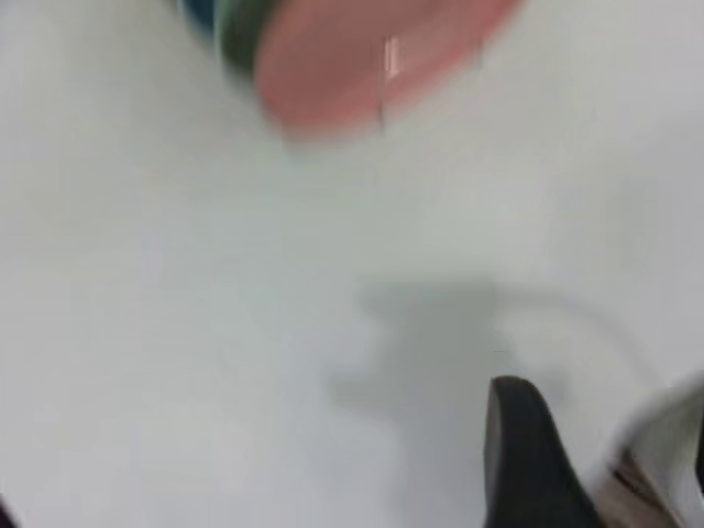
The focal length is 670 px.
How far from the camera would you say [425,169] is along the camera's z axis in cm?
49.6

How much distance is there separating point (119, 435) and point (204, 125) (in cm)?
25.0

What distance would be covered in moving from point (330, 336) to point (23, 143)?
28.9 centimetres

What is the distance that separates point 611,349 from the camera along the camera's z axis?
1.570 feet

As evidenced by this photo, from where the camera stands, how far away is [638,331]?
47.6 centimetres

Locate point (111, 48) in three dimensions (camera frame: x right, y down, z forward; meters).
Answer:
(-0.193, -0.174, 0.529)

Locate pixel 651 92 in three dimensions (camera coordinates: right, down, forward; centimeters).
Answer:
(20.3, -12.5, 47.3)

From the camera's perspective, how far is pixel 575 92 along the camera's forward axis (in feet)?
1.575

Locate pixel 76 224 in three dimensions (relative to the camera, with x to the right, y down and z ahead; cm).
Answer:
(-22.3, -3.7, 53.5)

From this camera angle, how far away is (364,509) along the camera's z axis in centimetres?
50.5

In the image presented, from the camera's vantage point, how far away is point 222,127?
517mm

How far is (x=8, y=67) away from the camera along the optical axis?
542 millimetres

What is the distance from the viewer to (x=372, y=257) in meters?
0.502

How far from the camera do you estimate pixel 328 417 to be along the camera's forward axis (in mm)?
508

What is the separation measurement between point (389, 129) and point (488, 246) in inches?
4.47

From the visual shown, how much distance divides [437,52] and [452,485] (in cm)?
30.7

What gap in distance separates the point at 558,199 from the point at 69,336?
0.388 metres

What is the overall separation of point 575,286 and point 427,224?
114mm
